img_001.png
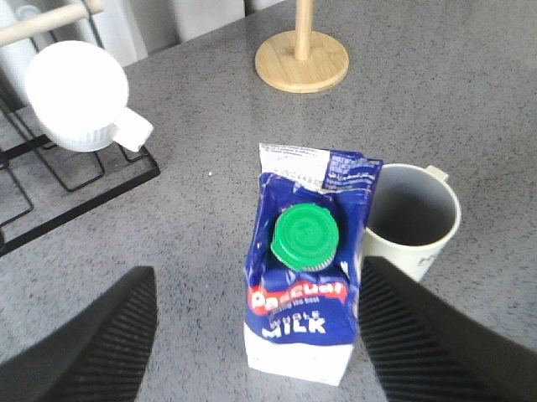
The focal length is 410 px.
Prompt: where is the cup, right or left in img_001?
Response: Left.

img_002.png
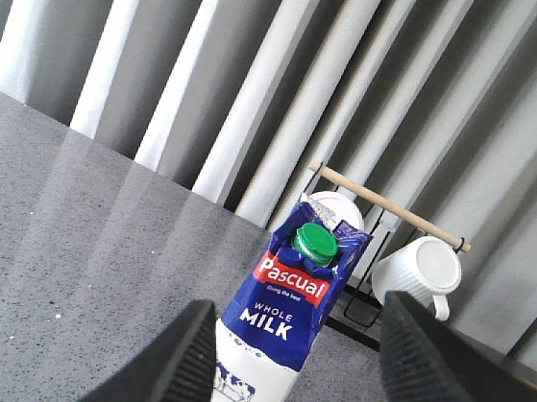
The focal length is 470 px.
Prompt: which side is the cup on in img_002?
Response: Right.

